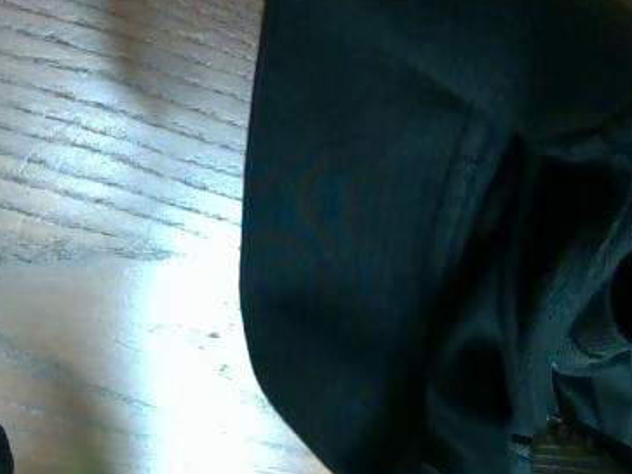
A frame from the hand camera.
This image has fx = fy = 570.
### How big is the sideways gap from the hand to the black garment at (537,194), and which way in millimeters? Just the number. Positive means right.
75

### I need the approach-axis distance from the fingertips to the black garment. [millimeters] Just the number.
79

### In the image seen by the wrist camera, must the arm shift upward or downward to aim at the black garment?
up

